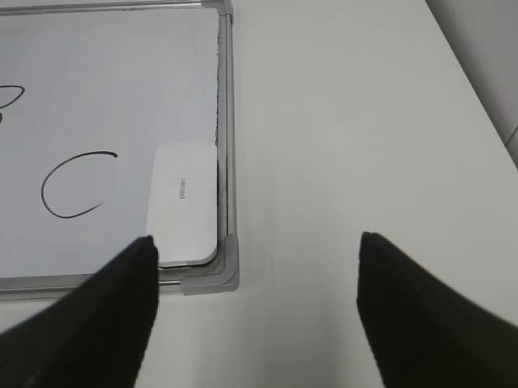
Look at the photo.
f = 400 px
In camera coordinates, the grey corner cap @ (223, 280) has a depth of thirty-three centimetres.
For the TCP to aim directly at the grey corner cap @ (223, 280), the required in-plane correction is three centimetres left and fourteen centimetres down.
